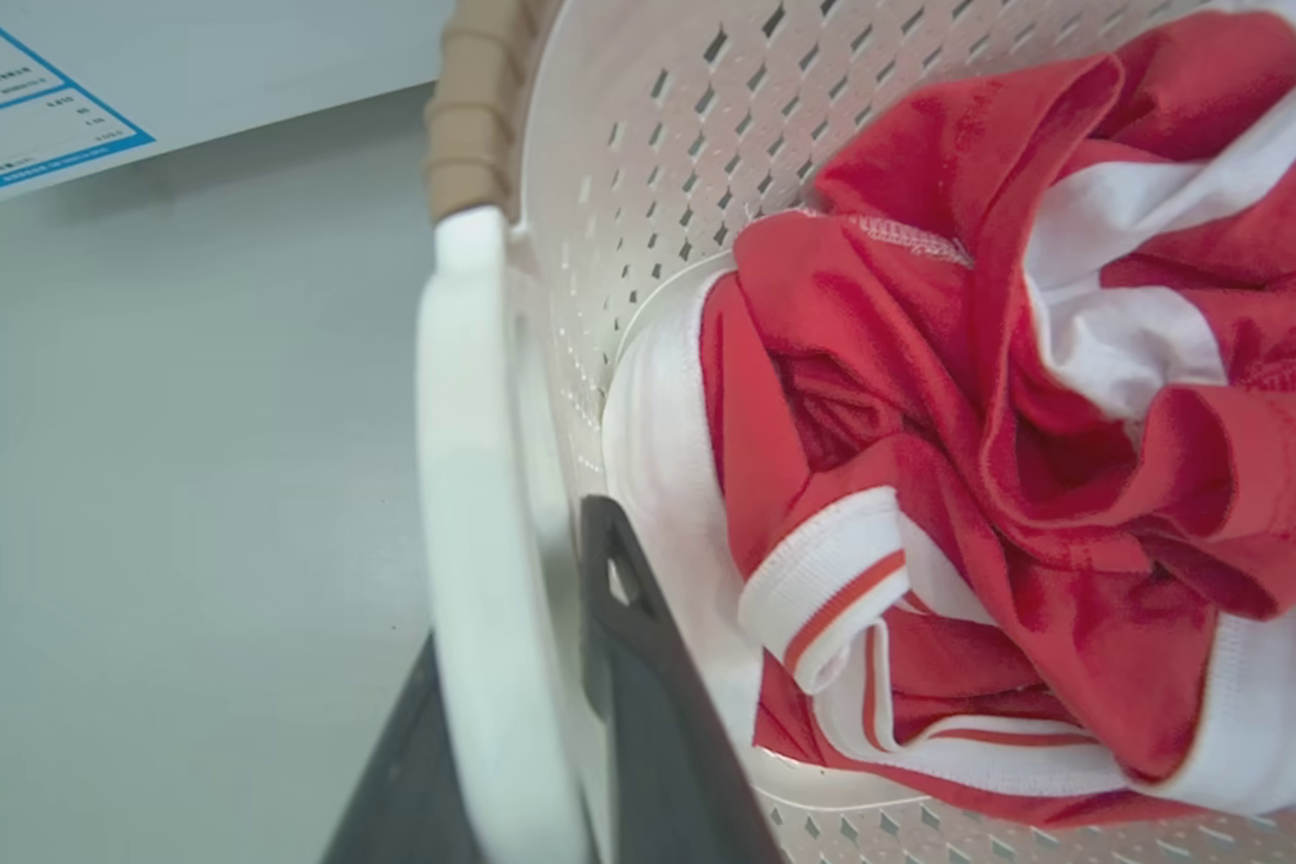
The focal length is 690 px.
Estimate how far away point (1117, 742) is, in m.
0.14
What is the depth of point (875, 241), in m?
0.15
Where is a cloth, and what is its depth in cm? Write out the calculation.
Position in the image: (1024, 456)
Endpoints: (1024, 70), (1024, 818)
Size in the image = 818 − 70 = 748 px
Physical size ≈ 16.8 cm
Distance = focal length × physical size / size in the image = 690 × 16.8 / 748 = 15.5 cm
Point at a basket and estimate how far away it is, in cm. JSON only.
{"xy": [655, 84], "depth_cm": 13.1}
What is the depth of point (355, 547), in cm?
23.0
